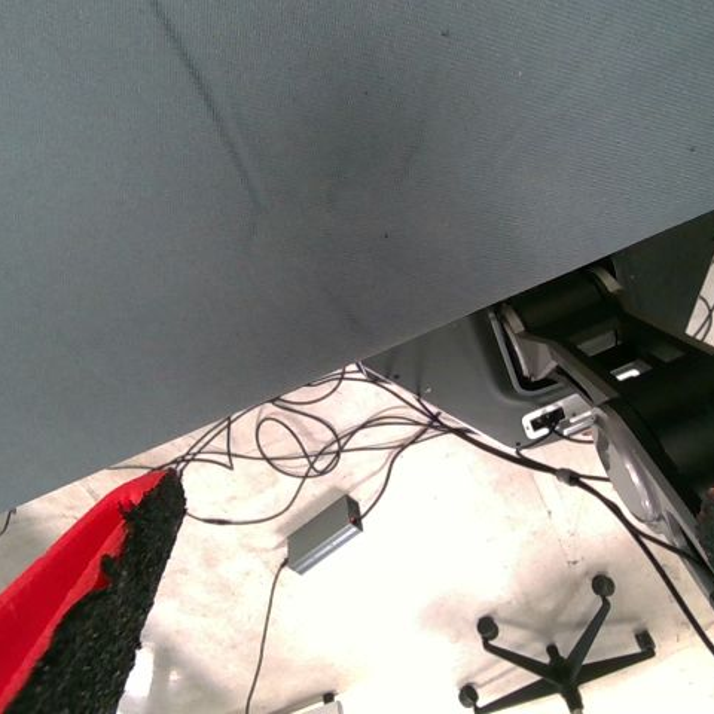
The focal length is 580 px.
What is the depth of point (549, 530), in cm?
165.9
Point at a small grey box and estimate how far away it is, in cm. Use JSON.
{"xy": [338, 521], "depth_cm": 143.1}
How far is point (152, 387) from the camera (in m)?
0.209
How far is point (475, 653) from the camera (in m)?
1.928
